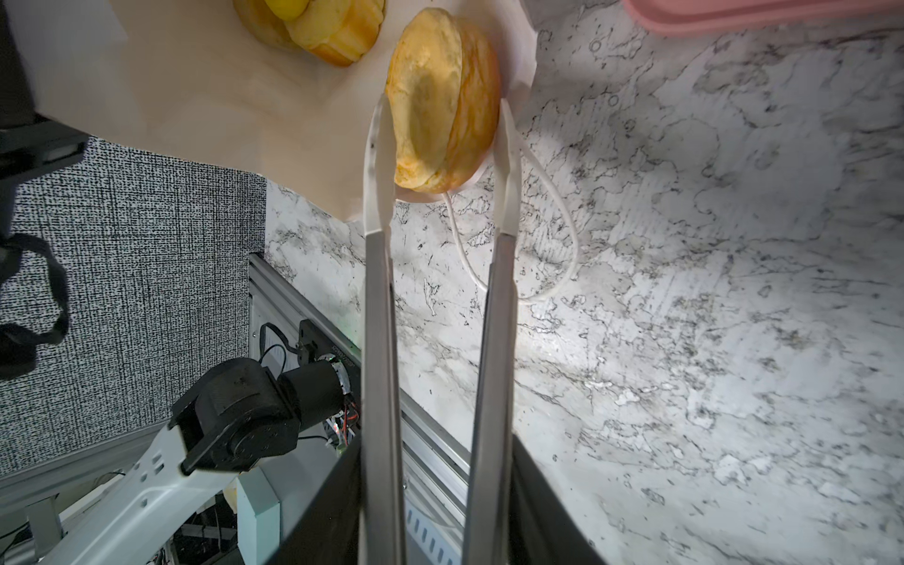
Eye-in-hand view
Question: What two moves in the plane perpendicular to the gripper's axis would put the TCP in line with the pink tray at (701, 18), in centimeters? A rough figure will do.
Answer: 12 cm right / 12 cm up

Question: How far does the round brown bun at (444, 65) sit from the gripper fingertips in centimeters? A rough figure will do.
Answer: 13 cm

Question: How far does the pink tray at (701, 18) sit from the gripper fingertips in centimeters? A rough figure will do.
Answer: 20 cm

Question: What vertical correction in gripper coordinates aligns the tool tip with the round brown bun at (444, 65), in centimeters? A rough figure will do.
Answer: 10 cm up

